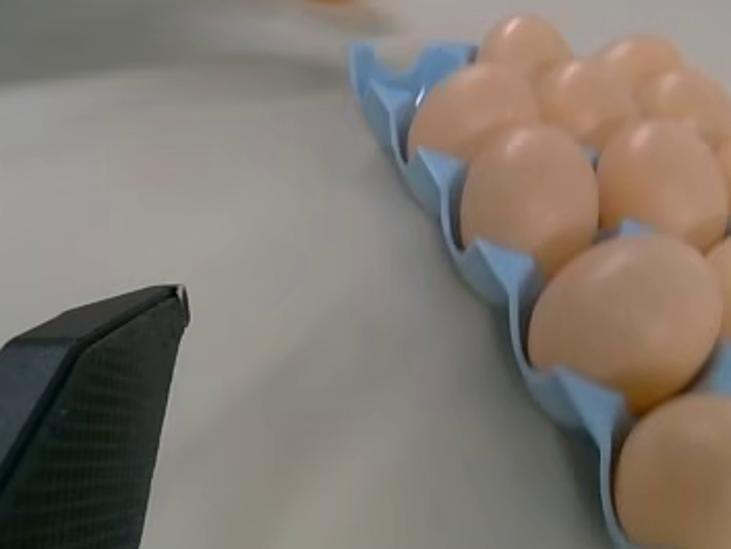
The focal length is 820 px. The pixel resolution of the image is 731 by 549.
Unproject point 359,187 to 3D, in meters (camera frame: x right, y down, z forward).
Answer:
(-0.002, -0.033, 0.313)

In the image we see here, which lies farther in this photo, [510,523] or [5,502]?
[510,523]

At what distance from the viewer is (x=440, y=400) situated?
0.23m

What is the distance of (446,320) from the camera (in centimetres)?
26.0

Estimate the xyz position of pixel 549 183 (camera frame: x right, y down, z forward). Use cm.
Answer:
(5.4, -2.7, 23.6)

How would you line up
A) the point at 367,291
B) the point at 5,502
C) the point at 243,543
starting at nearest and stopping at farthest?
the point at 5,502, the point at 243,543, the point at 367,291

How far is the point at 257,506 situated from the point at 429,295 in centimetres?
9.9

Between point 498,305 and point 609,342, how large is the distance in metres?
0.07

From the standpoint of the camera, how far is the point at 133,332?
89mm

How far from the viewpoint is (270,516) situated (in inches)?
7.60

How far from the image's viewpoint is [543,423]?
230 mm

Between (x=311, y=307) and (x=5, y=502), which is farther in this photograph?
(x=311, y=307)

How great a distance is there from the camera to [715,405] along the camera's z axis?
0.592ft

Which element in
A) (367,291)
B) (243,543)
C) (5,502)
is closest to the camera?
(5,502)

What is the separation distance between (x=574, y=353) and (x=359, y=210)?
0.398 feet

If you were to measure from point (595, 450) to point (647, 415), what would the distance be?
0.03m

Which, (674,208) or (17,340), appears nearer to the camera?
(17,340)

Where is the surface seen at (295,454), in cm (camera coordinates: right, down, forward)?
(-1.7, 4.5, 20.9)

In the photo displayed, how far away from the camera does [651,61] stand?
12.39 inches

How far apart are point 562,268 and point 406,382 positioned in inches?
2.18

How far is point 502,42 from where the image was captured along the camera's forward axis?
1.024 feet

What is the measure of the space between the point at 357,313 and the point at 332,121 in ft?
0.39

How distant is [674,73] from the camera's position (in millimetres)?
310
